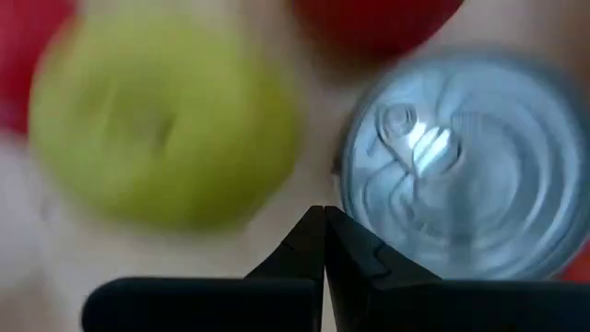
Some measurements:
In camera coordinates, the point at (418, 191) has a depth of 5in.
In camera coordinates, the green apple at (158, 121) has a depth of 3in.
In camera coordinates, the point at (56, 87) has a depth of 3in.
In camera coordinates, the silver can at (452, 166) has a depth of 5in.
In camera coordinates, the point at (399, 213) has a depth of 5in.
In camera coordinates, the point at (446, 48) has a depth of 5in.
